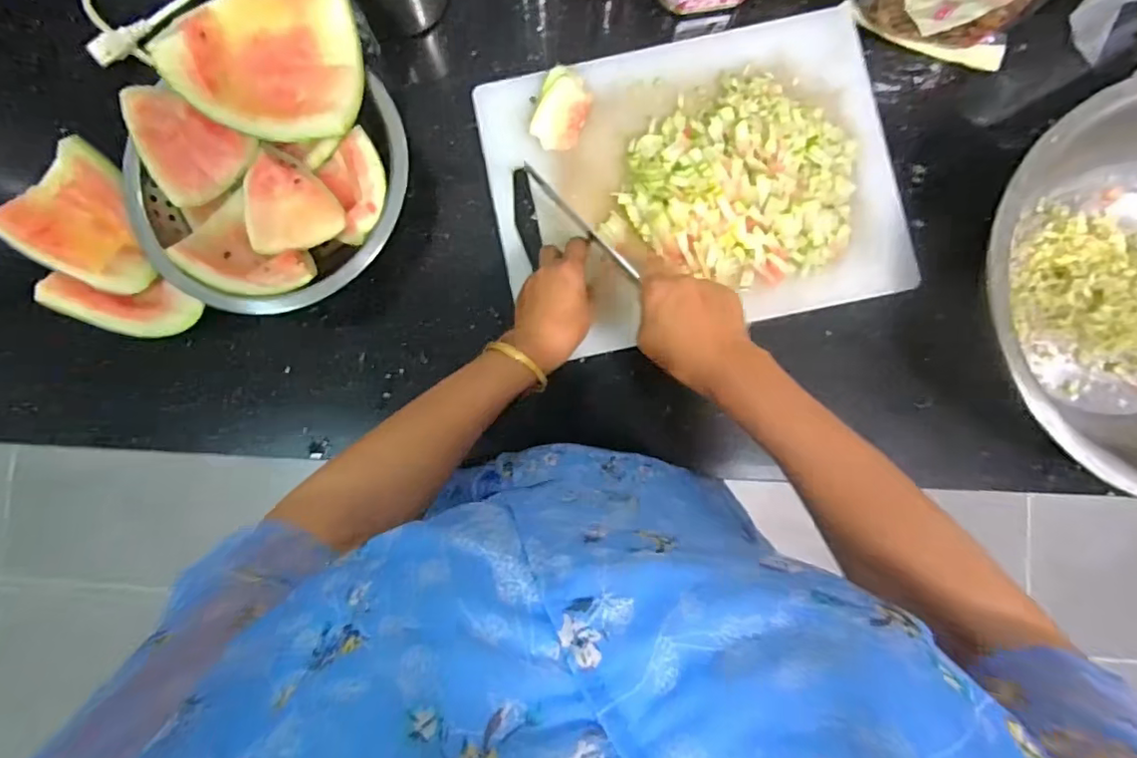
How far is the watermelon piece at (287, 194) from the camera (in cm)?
57.4
